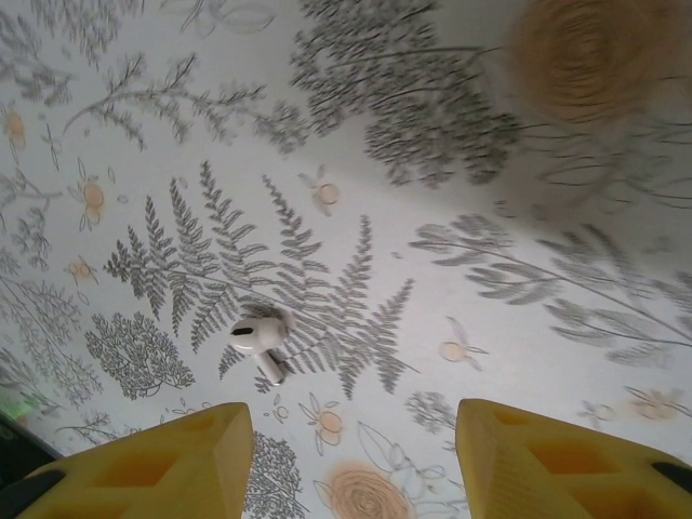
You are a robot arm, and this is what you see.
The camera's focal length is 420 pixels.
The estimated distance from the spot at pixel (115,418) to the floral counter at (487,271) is 0.23 metres.
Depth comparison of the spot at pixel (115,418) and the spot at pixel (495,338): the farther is the spot at pixel (115,418).
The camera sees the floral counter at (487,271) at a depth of 0.14 metres.
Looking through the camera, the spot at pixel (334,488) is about 0.20 metres away.
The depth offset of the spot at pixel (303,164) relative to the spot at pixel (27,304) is -0.09 metres.
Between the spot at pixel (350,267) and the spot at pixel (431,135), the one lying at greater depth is the spot at pixel (350,267).
